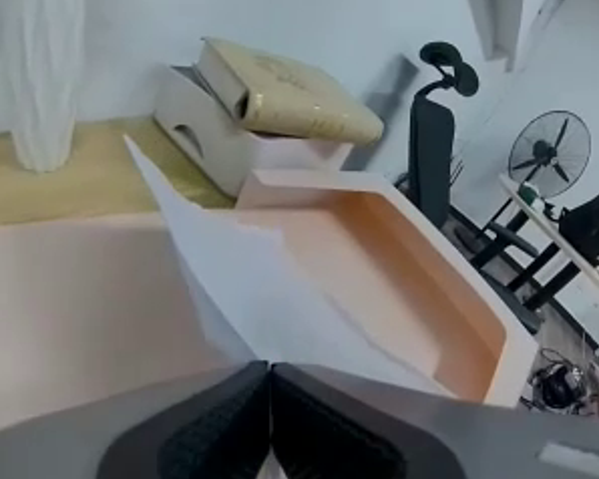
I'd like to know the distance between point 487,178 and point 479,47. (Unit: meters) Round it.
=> about 1.42 meters
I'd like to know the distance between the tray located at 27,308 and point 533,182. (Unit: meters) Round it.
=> about 3.05 meters
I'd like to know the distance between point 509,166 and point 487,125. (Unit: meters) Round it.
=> about 0.49 meters
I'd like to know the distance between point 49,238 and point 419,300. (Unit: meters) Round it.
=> about 0.40 meters
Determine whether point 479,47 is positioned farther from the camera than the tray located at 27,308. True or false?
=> true
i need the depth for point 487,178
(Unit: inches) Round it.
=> about 101 inches
